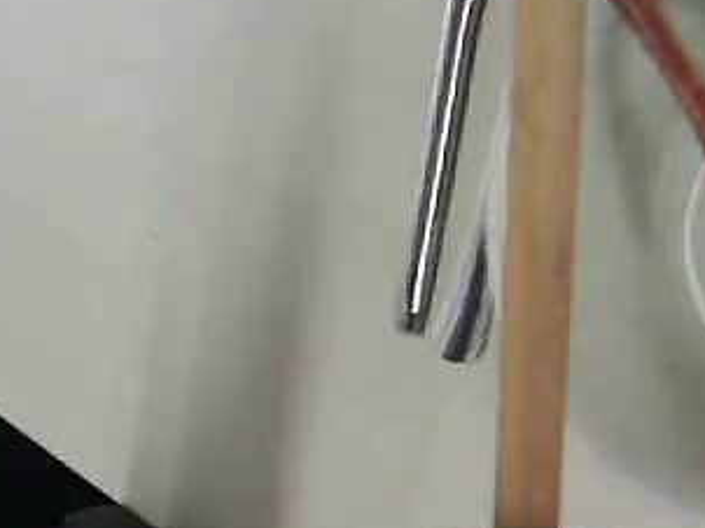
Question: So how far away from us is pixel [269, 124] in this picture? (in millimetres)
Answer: 428mm

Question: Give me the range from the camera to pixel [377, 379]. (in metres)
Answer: 0.387m

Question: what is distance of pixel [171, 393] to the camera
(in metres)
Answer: 0.474m

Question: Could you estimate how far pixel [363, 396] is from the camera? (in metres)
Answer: 0.392m

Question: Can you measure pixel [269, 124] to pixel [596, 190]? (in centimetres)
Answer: 16.7cm

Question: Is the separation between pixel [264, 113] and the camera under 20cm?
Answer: No

